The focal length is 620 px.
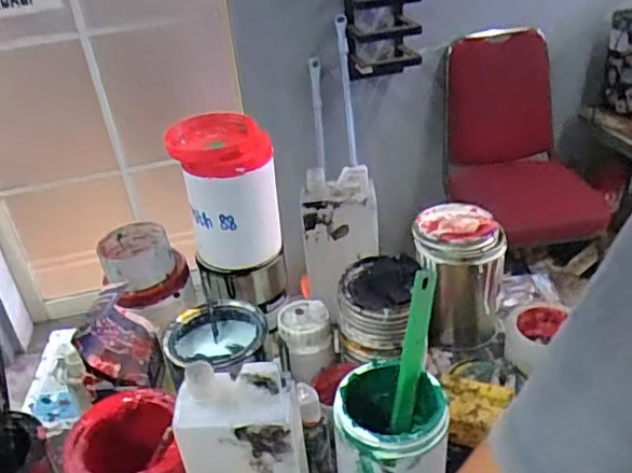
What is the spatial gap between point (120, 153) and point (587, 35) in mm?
1591

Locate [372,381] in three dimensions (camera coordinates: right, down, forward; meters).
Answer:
(0.056, 0.144, 0.610)

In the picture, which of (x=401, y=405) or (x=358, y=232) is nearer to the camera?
(x=401, y=405)

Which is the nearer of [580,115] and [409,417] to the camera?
[409,417]

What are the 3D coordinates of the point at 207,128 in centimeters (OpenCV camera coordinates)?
(-12.3, -12.2, 69.9)

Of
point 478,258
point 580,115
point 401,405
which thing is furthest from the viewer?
point 580,115

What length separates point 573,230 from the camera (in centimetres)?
216.9

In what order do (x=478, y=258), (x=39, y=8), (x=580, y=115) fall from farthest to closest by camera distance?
(x=580, y=115) > (x=39, y=8) > (x=478, y=258)

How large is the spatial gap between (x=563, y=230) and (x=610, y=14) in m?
0.716

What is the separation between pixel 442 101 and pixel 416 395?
175.3 cm

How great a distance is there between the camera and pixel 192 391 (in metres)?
0.475

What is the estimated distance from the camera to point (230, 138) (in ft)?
2.284

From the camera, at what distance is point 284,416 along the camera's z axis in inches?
18.71

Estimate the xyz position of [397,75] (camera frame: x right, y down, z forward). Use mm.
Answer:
(258, -509, 1979)

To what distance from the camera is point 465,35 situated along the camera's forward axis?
2011mm

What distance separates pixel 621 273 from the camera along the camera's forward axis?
27.1cm

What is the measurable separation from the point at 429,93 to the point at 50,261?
1460 millimetres

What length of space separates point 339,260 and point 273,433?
380 mm

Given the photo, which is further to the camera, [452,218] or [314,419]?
[452,218]

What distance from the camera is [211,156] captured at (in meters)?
0.649

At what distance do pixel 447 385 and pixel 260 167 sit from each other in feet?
1.043

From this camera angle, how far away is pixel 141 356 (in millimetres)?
638

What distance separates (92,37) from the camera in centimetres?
180.8
